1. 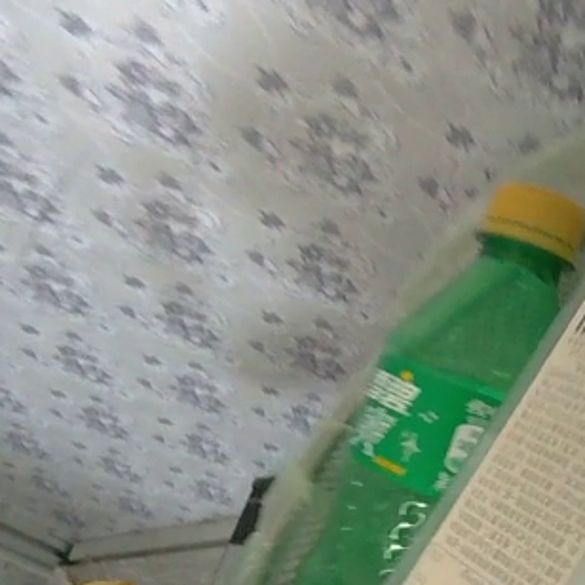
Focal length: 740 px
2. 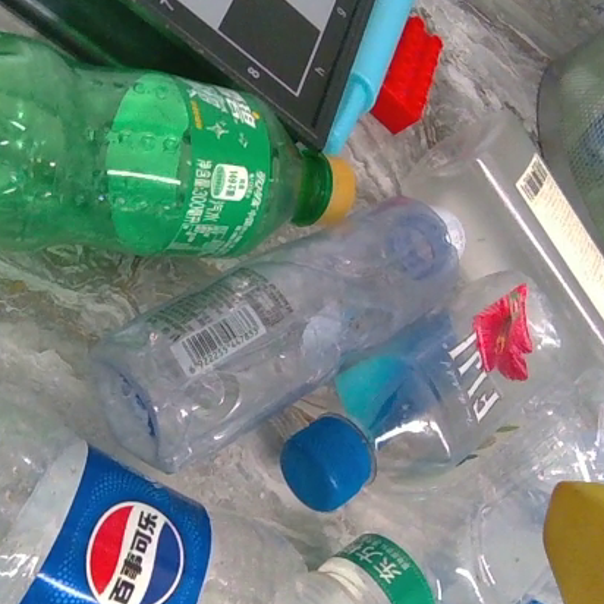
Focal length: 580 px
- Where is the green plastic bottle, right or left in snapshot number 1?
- Right
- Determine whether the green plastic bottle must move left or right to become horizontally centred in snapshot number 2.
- Right
